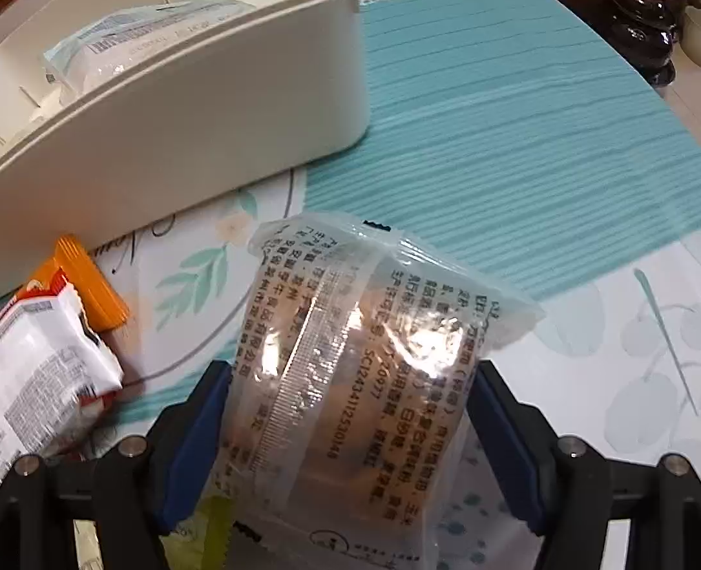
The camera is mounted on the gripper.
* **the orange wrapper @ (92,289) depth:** 165 mm
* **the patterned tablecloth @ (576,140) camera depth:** 158 mm
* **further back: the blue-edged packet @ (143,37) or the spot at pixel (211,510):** The blue-edged packet @ (143,37)
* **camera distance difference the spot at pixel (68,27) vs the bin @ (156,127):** 106 mm
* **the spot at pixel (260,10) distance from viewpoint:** 97 mm
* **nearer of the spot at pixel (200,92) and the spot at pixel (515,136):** The spot at pixel (200,92)
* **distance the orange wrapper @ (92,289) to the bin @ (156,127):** 92 mm
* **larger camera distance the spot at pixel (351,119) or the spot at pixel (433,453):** The spot at pixel (351,119)
